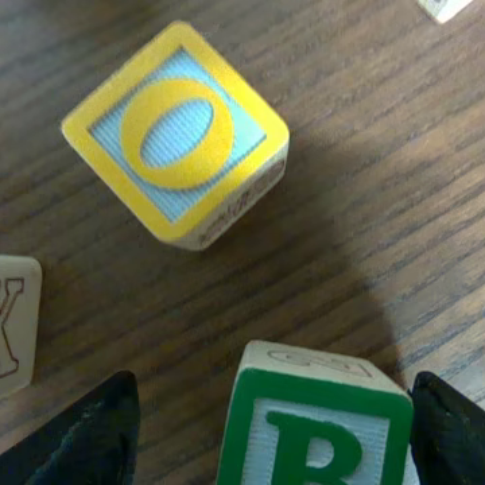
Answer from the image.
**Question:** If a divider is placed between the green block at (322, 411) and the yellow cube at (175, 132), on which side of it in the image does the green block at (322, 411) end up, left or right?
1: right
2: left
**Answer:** 1: right

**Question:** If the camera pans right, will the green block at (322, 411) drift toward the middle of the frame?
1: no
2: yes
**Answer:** 2: yes

